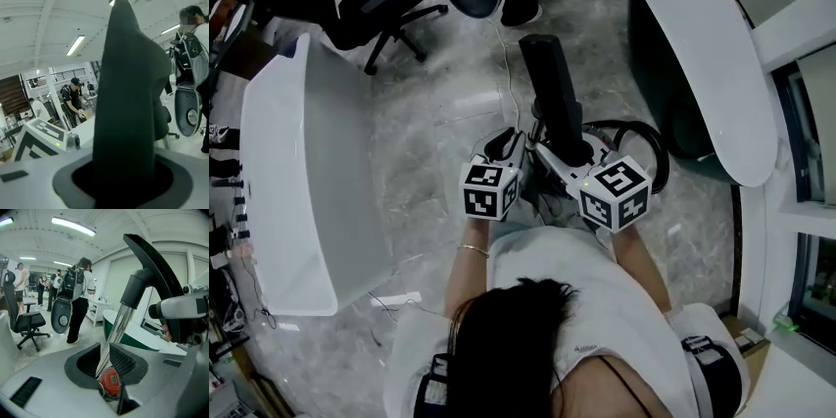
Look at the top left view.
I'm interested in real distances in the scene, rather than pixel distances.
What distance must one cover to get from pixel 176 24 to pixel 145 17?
1385 millimetres

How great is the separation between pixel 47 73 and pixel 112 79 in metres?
4.56

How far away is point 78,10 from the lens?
67.64 inches

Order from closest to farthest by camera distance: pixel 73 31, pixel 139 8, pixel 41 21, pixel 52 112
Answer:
pixel 41 21
pixel 139 8
pixel 73 31
pixel 52 112

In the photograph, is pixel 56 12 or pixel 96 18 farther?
pixel 96 18

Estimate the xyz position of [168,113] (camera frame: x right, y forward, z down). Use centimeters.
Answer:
(83.0, 116.1, 13.7)

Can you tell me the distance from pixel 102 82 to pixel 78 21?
118.47 inches

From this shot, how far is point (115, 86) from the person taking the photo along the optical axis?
2.52 inches

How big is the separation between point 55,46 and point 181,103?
376.8 centimetres

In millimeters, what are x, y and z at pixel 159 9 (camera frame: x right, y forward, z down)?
(1581, 2023, -2946)

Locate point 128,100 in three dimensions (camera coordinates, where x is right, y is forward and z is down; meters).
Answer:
(0.015, 0.062, -0.002)

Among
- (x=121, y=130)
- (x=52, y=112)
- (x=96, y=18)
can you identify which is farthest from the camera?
(x=52, y=112)

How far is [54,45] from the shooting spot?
115.54 inches

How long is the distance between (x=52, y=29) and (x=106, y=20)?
1.50 m

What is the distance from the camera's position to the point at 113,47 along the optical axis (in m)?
0.07

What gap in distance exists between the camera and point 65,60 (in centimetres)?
411.1

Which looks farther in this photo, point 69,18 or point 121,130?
point 69,18

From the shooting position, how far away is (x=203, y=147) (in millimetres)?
740

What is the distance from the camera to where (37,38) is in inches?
81.96

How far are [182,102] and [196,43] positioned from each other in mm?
500

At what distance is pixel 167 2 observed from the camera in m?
1.65

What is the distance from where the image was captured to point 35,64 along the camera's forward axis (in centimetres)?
338.2

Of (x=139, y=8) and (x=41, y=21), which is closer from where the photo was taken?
(x=41, y=21)
